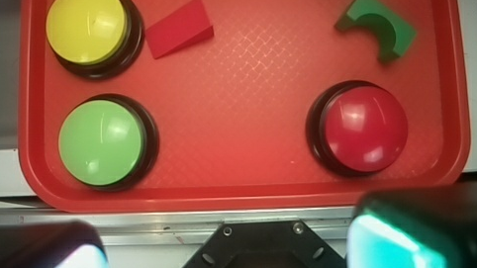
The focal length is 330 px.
Input: What is the Euclidean distance between the red tray at (250, 151) and the green arch block at (379, 25)? A rough figure will do.
Output: Roughly 167 mm in a straight line.
Input: Kindly provide the distance between the green button at (104, 142) and the small dark-red wedge block at (179, 29). A rough figure will do.
Output: Looks like 121 mm.
Input: How far off is the green button at (104, 142) from whoever took this picture? A rough figure will do.
Output: I'd say 267 mm.
Input: Find the true width of the small dark-red wedge block at (179, 29). A rough figure will do.
Output: 34 mm
Input: How far back from the lens is the red tray? A rough figure will do.
Output: That's 302 mm.
